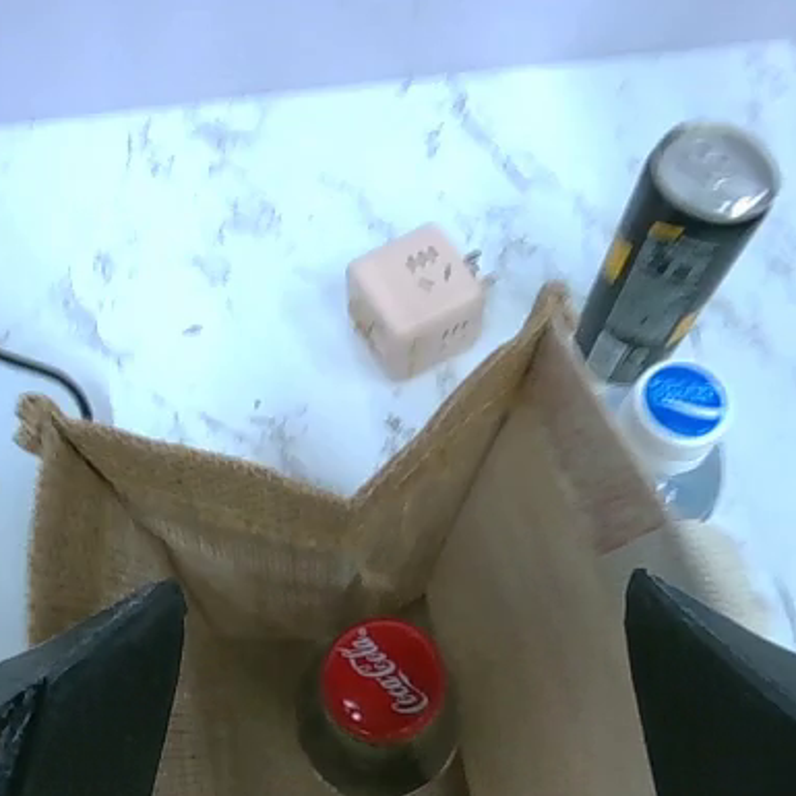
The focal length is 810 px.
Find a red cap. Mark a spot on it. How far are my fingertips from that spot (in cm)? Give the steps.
Where the fingertips would meet: at (401, 598), depth ~ 14.9 cm
Red cap: at (383, 670), depth ~ 17.1 cm
Ahead = object depth - fingertip depth = 17.1 - 14.9 = 2.2 cm
Right of the fingertips ~ -0.4 cm
Down from the fingertips ~ 1.8 cm
Distance = sqrt(ahead**2 + right**2 + down**2) = sqrt(2.2**2 + (-0.4)**2 + 1.8**2) = 2.9 cm
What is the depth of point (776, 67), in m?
0.563
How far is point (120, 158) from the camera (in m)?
0.513
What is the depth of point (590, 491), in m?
0.198
